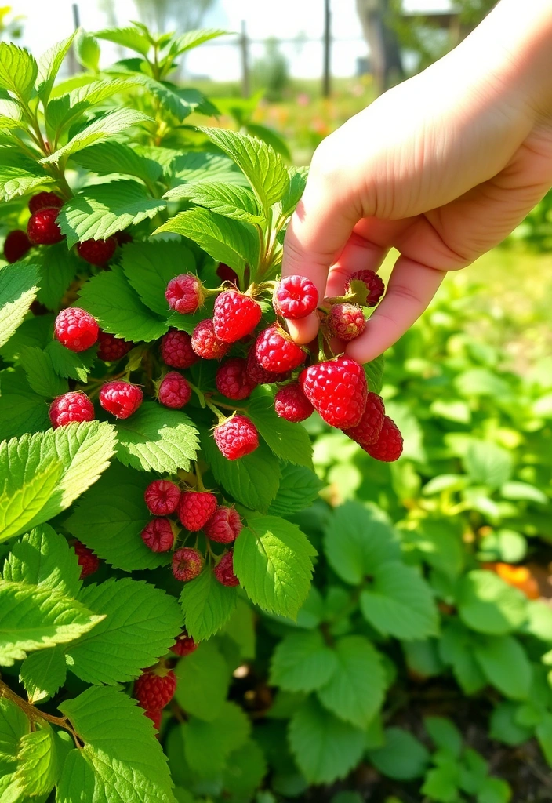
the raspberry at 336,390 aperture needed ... 2.1 cm
